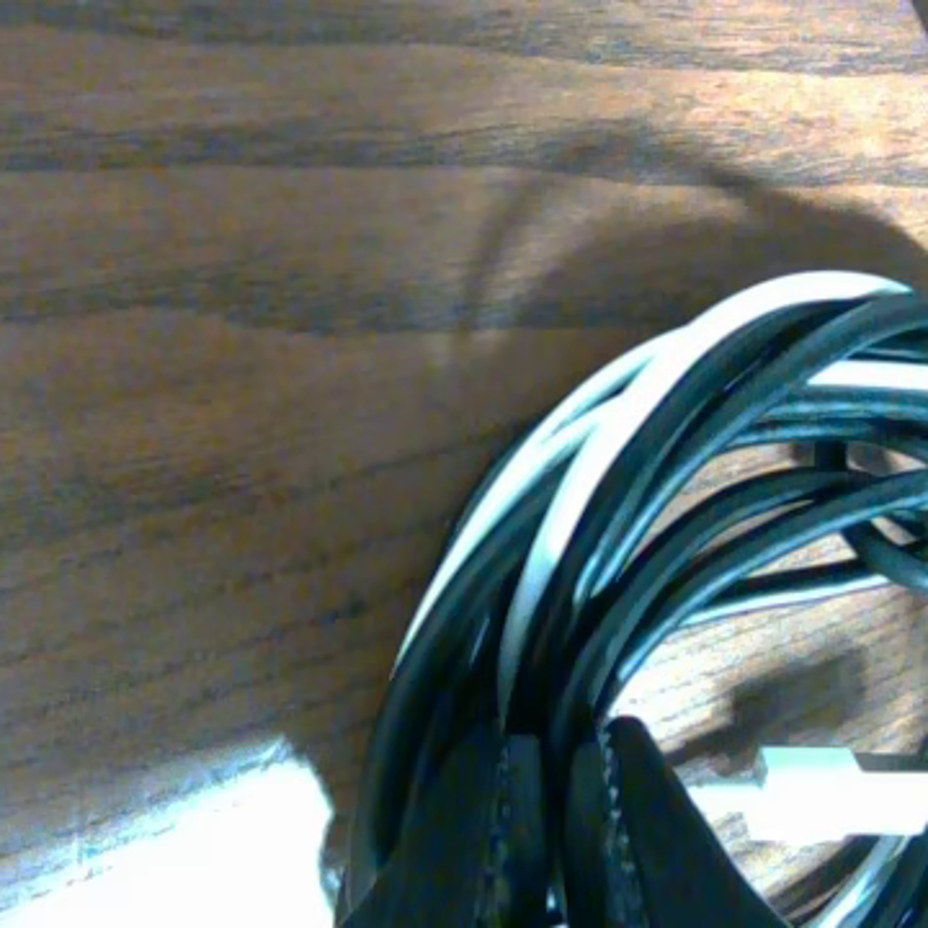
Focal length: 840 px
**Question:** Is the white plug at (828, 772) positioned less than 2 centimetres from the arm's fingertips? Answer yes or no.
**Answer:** No

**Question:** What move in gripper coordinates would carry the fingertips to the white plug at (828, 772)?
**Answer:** 4.2 centimetres right / 2.1 centimetres down / 1.9 centimetres forward

